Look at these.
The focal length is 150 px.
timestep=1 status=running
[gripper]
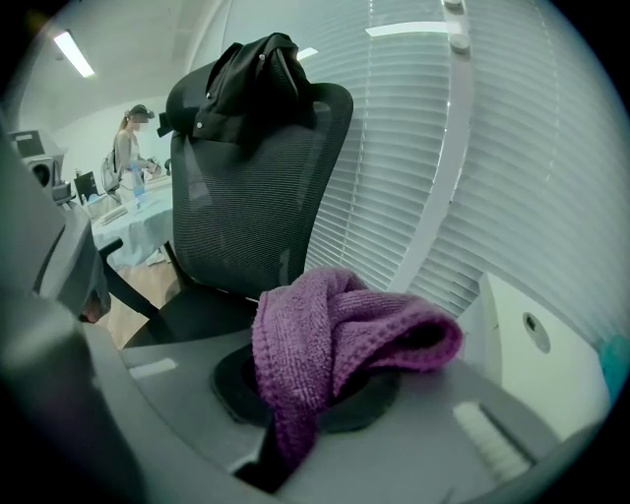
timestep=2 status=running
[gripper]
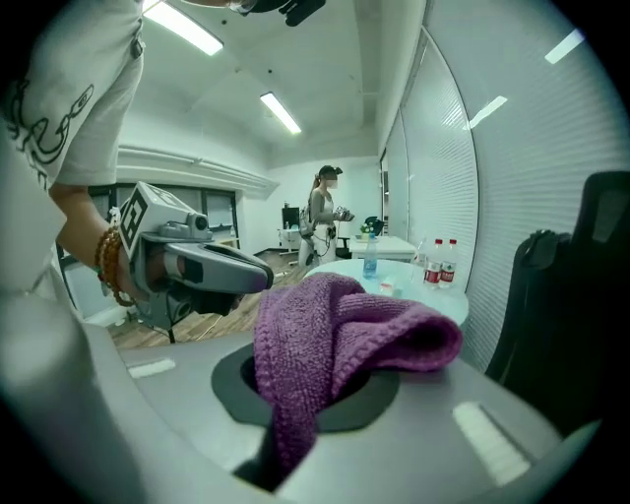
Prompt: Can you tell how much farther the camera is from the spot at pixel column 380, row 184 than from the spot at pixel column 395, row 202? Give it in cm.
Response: 114.9 cm.

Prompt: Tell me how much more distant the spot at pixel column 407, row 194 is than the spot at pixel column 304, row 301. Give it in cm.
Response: 145.5 cm.

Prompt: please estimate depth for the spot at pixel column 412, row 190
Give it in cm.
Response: 135.6 cm.

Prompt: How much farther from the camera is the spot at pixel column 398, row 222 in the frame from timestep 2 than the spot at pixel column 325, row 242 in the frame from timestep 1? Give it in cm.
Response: 146.4 cm.

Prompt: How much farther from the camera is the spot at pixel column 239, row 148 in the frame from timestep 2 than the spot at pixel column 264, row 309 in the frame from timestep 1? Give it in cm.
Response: 277.6 cm.

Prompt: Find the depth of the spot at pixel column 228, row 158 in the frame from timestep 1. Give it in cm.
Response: 27.1 cm.

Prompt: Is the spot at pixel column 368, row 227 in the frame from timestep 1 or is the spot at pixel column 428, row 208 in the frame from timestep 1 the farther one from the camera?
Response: The spot at pixel column 368, row 227 in the frame from timestep 1.

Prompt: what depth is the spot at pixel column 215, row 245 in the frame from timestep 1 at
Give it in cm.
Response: 33.4 cm.

